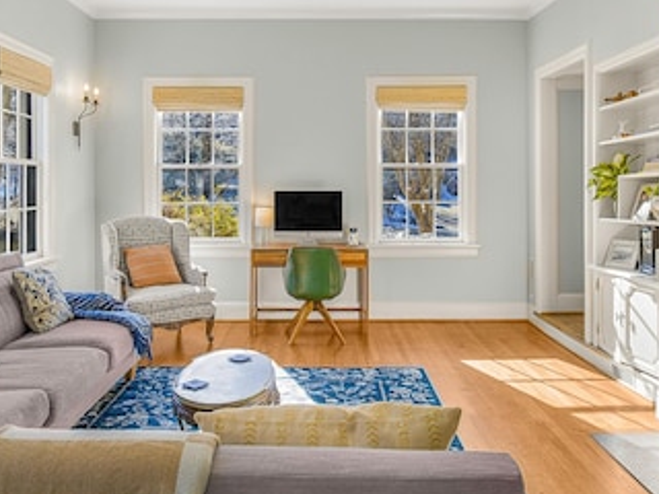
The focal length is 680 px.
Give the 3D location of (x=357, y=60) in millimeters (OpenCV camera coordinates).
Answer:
(249, -1696, 6104)

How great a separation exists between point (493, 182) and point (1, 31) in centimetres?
418

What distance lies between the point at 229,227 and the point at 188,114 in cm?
111

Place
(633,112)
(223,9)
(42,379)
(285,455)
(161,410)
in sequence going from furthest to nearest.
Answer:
(223,9) → (633,112) → (161,410) → (42,379) → (285,455)

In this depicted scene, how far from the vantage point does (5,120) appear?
4.52m

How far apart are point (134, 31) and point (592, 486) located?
16.8ft

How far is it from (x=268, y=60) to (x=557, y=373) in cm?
356

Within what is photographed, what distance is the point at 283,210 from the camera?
19.8ft

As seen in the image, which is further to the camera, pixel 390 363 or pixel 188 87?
pixel 188 87

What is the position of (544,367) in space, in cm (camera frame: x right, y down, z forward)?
(148, 82, 479)

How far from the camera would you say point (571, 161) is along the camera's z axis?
6137 millimetres

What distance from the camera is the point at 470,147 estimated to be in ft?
20.2

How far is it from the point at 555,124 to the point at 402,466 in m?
5.26

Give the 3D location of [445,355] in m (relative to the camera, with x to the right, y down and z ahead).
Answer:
(0.85, 0.79, 5.11)

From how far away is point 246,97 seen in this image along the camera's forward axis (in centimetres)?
606

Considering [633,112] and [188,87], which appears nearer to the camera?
[633,112]

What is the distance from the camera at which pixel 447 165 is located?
6276 millimetres

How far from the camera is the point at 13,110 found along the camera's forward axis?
4.62 metres

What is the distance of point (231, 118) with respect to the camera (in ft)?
20.3

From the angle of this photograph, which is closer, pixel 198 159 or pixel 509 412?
pixel 509 412

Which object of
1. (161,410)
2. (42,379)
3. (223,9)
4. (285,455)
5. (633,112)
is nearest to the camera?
(285,455)

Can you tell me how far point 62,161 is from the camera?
209 inches

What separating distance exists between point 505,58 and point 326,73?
1.63 m
